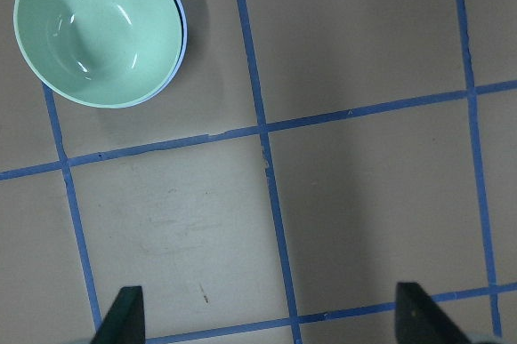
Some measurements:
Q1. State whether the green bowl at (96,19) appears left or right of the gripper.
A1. left

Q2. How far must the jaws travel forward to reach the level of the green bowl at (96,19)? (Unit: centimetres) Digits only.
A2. 32.1

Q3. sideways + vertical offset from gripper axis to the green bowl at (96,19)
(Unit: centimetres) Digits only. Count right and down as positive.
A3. (-16.9, -16.4)

